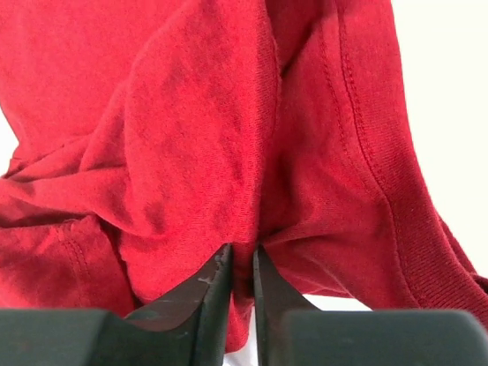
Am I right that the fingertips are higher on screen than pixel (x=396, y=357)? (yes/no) Yes.
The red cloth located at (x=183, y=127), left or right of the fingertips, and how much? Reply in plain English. From here, 2.5 cm left.
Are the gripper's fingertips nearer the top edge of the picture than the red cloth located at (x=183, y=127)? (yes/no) No.
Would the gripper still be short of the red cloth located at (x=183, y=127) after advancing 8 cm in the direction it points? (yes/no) No.
